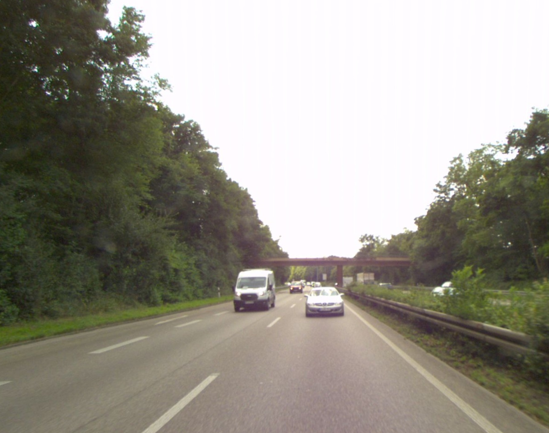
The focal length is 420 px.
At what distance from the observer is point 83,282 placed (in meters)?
22.5

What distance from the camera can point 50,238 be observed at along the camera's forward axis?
2356 cm

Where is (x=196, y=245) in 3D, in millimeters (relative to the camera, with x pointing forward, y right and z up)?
(44659, -7764, -3187)

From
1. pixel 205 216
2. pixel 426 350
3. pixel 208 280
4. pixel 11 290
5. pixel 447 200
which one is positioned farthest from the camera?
pixel 447 200

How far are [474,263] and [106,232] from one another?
49.8m

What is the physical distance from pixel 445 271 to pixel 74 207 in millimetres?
59819

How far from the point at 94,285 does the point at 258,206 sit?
5504 centimetres

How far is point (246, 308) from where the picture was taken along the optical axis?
2360 cm

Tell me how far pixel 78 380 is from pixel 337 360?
4982 mm

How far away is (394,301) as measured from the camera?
607 inches

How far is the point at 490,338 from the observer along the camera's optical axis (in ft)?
20.1

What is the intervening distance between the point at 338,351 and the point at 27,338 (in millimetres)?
9854

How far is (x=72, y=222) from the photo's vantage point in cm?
2500

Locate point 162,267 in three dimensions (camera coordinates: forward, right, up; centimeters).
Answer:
(3175, -801, -387)

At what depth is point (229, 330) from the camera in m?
15.1

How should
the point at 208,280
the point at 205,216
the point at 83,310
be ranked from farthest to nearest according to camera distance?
the point at 205,216 > the point at 208,280 > the point at 83,310

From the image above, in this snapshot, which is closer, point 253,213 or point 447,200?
point 447,200

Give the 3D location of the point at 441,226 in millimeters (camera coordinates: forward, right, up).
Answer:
(59948, 24744, -1508)

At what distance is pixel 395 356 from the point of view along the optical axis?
8724mm

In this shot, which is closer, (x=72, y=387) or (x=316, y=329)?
(x=72, y=387)

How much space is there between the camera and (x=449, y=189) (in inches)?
2513

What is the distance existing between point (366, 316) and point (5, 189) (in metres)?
14.4
